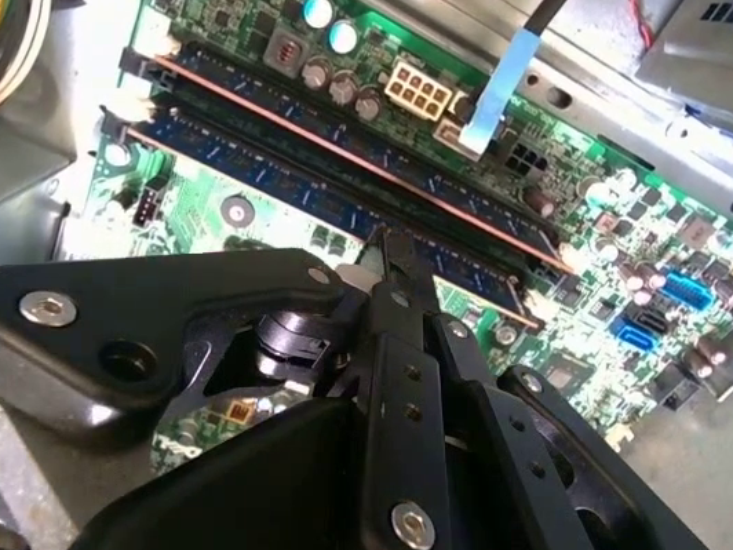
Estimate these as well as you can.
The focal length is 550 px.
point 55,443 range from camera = 0.06 metres
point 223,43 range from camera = 0.17 metres
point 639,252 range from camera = 0.20 metres
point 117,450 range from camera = 0.07 metres
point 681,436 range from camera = 0.22 metres
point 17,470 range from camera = 0.06 metres
